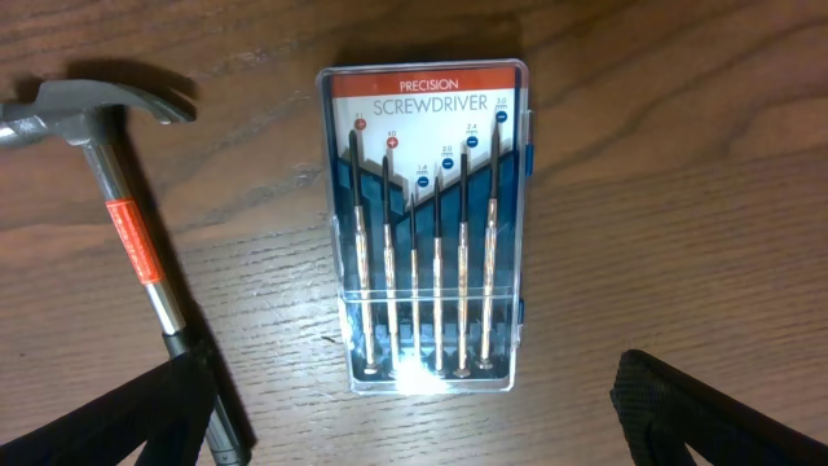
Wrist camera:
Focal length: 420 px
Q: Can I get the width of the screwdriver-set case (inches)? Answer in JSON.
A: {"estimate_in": 2.8}
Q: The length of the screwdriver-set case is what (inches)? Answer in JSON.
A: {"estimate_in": 5.2}
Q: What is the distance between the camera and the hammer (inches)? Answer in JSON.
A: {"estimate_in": 5.6}
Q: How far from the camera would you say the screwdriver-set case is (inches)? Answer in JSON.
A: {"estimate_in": 6.0}
